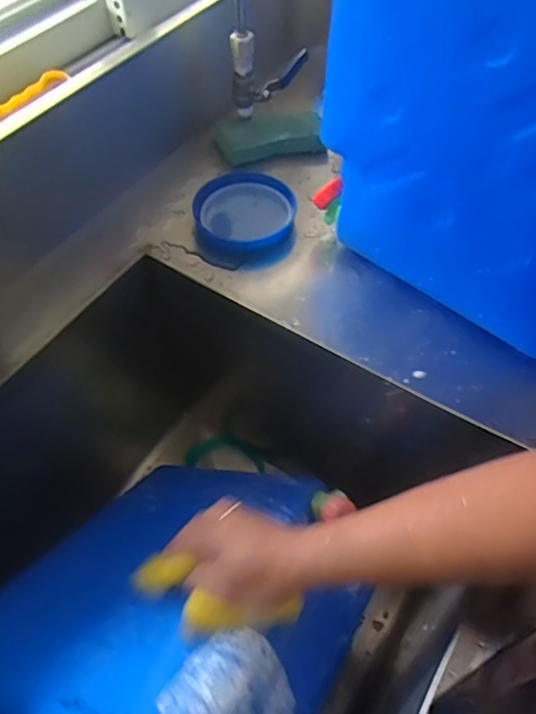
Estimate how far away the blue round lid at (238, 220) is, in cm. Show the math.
Edge pixels: (192, 214), (296, 214)
Actual size ~ 12.2 cm
Size in pixels = 296 - 192 = 104 px
Focal length ~ 540 px
Depth = focal length * actual size / size in pixels = 540 * 12.2 / 104 = 63.3 cm
